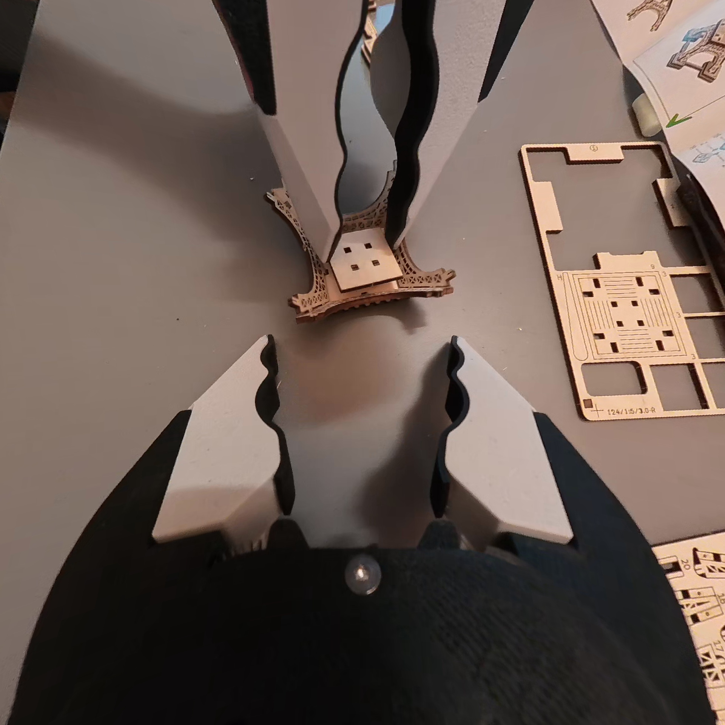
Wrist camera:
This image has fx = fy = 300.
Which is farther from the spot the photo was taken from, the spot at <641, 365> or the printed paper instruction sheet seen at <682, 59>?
The printed paper instruction sheet seen at <682, 59>
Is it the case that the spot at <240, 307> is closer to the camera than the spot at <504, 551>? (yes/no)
No
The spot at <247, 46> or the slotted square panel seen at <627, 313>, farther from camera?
The slotted square panel seen at <627, 313>
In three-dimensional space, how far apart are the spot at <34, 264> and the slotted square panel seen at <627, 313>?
12.4 in
